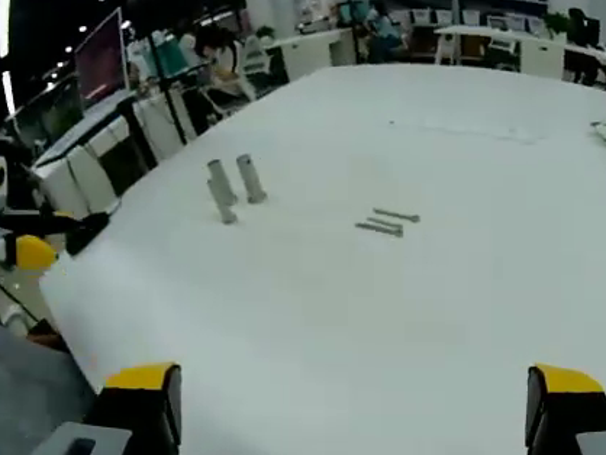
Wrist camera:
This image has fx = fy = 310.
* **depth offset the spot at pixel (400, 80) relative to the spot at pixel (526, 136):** 36.2 centimetres
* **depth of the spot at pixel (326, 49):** 323.4 centimetres
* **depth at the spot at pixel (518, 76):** 70.0 centimetres
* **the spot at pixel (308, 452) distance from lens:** 15.9 centimetres
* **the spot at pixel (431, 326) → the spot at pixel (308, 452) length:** 12.8 centimetres
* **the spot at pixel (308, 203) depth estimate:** 37.3 centimetres
